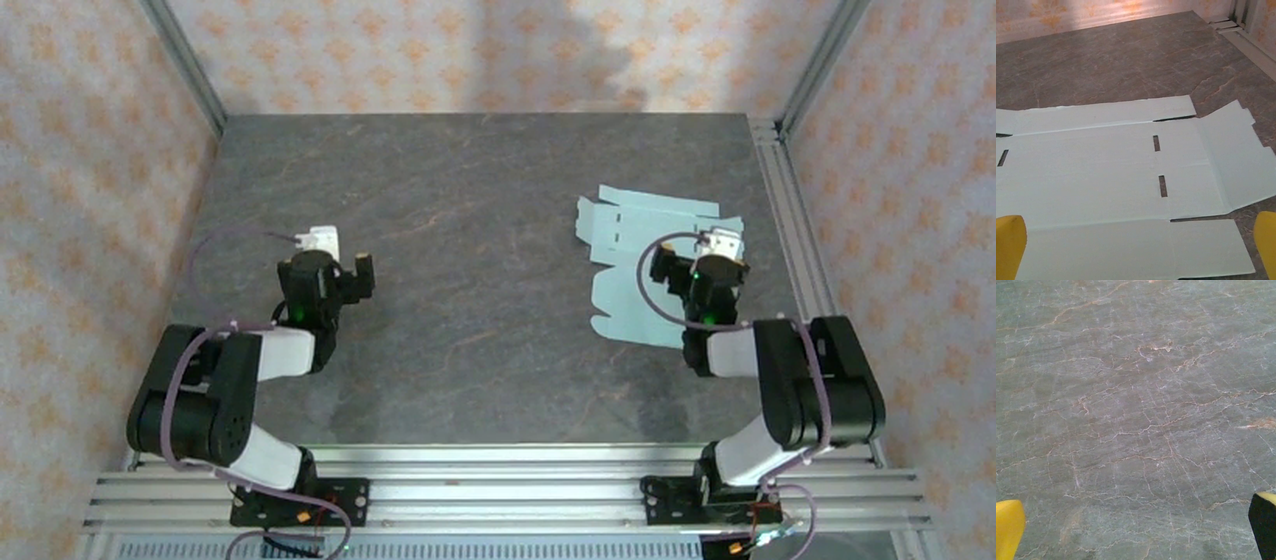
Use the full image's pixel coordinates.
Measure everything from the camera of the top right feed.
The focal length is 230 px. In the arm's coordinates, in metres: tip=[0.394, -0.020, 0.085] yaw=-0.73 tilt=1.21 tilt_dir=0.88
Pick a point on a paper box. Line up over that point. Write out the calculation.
Paper box: pixel (1095, 169)
Spot straight below the gripper: (1149, 269)
Error right in the picture ~ -0.045 m
Error up in the picture ~ 0.078 m
Picture right, in the arm's axes = (cos(yaw), sin(yaw)) = (cos(-0.73), sin(-0.73)) = (0.745, -0.667)
Picture up, in the arm's axes = (-sin(yaw), cos(yaw)) = (0.667, 0.745)
Move = error right * picture right + error up * picture up = -0.045 * (0.745, -0.667) + 0.078 * (0.667, 0.745) = (0.019, 0.088) m
Target = tip + move = (0.394, -0.020) + (0.019, 0.088) = (0.413, 0.068) m
Distance to move = sqrt(0.019**2 + 0.088**2) = 0.090 m
Lined up before moving (within 0.02 m)? 0.090 >= 0.02, so no
